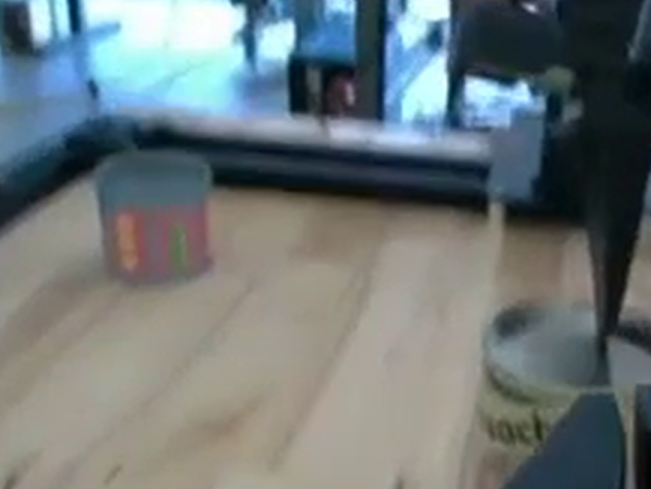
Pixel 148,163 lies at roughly 62.1 cm from the camera.
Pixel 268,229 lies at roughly 67.9 cm from the camera.
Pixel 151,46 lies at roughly 452.2 cm from the camera.
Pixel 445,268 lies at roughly 62.0 cm from the camera.
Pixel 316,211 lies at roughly 71.0 cm from the camera.
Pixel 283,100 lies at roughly 374.3 cm from the camera.
